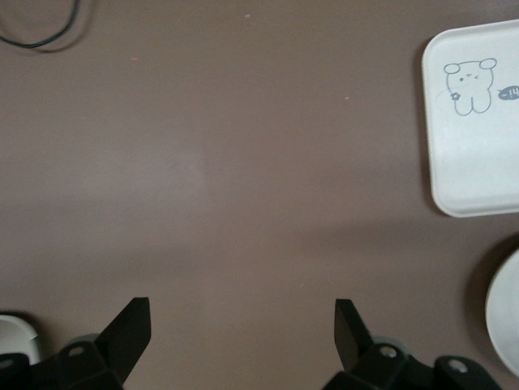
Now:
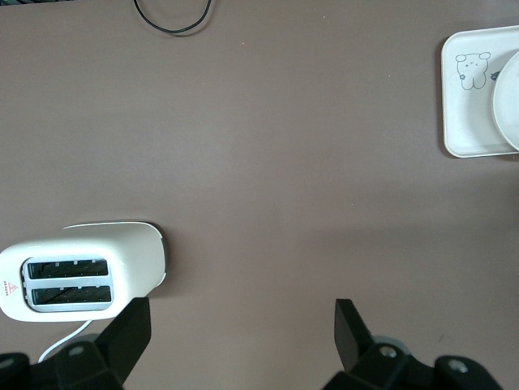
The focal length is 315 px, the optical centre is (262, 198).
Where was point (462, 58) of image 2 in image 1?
[454, 69]
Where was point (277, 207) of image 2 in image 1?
[193, 290]
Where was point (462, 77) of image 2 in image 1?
[455, 97]
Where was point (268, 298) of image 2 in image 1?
out of view
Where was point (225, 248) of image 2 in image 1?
hidden
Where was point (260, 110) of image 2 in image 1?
[163, 154]
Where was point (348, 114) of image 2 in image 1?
[288, 155]
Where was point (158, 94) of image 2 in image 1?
[22, 135]
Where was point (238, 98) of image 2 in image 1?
[132, 137]
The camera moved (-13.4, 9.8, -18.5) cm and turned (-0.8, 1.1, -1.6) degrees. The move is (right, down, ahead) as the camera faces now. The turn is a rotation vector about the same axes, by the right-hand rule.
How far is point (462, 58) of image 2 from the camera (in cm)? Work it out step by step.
Same point in image 1: (454, 69)
Lens distortion: small
Corrected for the turn = (454, 69) rotated by (0.8, -1.1, 1.6) degrees = (450, 71)
Parallax in y = 71 - 58 = 13 px
Pixels from centre = 71 - 198 = -127 px
Depth = (focal length · move down - pixels from centre · move ahead) / parallax = (315 · 9.8 - (-127) · (-18.5)) / 13 = (3087 - 2349.5) / 13 = 737.5 / 13 = 56.7 cm
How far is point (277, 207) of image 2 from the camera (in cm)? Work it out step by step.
Same point in image 1: (193, 290)
Lens distortion: small
Corrected for the turn = (193, 290) rotated by (0.8, -1.1, 1.6) degrees = (184, 284)
Parallax in x = 184 - 277 = -93 px
Pixels from centre = 184 - 262 = -78 px
Depth = (focal length · move right - pixels from centre · move ahead) / parallax = (315 · (-13.4) - (-78) · (-18.5)) / (-93) = (-4221 - 1443) / (-93) = -5664 / (-93) = 60.9 cm
